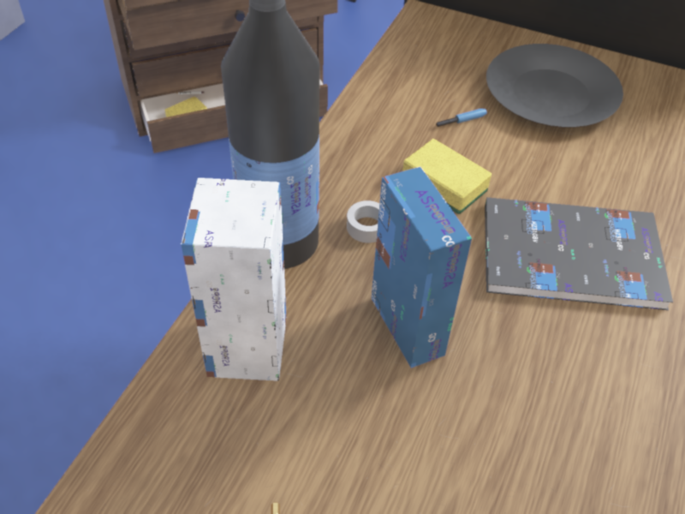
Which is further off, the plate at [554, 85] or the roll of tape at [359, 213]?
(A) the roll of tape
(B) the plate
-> B
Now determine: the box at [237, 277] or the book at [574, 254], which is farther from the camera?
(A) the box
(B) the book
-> B
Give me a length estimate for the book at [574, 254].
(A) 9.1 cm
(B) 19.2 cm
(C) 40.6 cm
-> B
